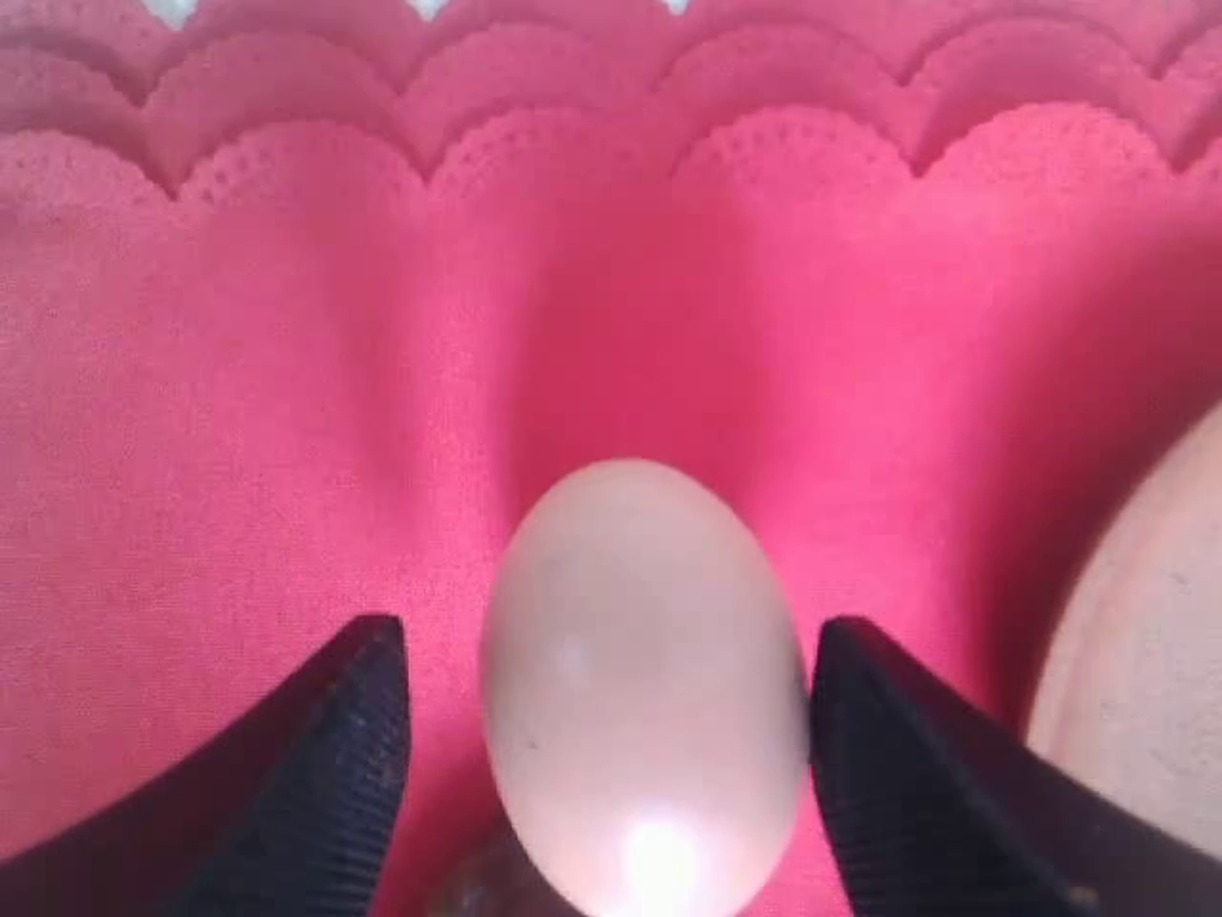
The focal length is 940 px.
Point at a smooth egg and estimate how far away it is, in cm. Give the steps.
Location: (642, 686)
Edge pixels: (482, 688), (804, 688)
Size in the image = 804 - 482 = 322 px
Real size ≈ 3.9 cm
Depth = focal length · real size / size in the image = 940 · 3.9 / 322 = 11.4 cm
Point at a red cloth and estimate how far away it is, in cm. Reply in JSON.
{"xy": [778, 249], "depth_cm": 14.2}
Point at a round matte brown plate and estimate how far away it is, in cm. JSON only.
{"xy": [1127, 715], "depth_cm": 13.4}
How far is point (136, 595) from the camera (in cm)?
13.9
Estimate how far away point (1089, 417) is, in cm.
14.3
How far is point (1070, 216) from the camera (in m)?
0.143
